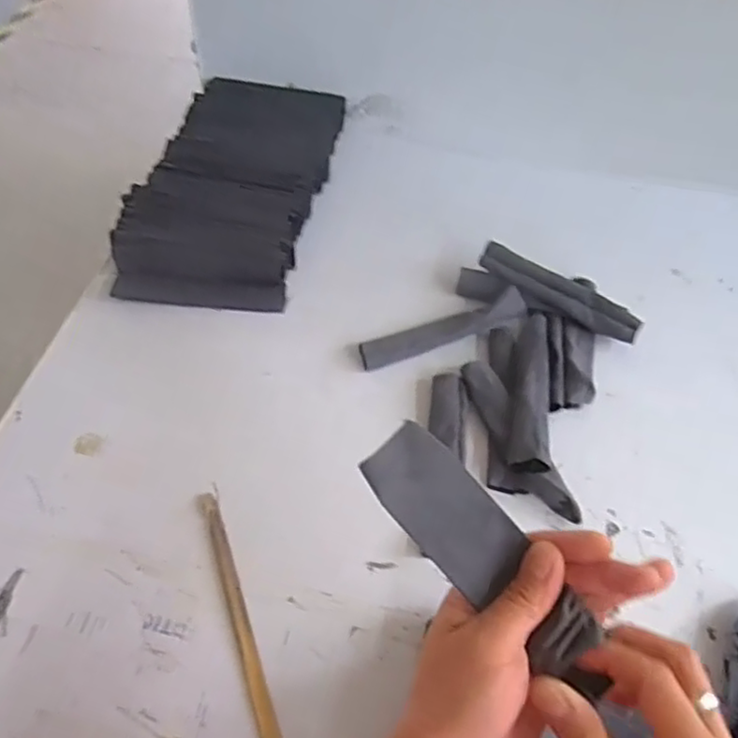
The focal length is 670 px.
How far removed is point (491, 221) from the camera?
89.7 cm

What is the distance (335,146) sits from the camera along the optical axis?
904mm

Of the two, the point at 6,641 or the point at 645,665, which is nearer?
the point at 645,665

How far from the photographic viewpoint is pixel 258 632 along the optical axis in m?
0.530

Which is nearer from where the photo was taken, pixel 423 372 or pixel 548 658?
pixel 548 658

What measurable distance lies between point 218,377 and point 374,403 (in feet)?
0.550

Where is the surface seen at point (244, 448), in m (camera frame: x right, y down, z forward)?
(-0.119, 0.076, 0.640)

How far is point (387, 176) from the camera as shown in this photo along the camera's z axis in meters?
0.905

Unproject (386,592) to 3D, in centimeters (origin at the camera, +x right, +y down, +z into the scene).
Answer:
(1.4, 18.4, 55.1)

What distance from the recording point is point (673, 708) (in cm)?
29.1

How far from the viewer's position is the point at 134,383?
0.675 meters

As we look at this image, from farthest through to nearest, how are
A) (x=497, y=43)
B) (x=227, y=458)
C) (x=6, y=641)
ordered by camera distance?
(x=497, y=43), (x=227, y=458), (x=6, y=641)

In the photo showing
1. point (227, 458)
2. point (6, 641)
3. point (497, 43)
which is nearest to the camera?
point (6, 641)

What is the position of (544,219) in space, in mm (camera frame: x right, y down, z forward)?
(234, -199, 890)

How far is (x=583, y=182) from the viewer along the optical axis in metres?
0.920

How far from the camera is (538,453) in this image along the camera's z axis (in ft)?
1.983

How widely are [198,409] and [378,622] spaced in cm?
27.7

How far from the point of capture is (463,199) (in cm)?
92.1

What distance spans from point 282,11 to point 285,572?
2.377 ft

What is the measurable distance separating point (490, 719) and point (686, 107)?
0.839 meters

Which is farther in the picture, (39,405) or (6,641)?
(39,405)

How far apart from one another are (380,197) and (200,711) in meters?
0.639

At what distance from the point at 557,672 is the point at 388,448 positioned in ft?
0.444
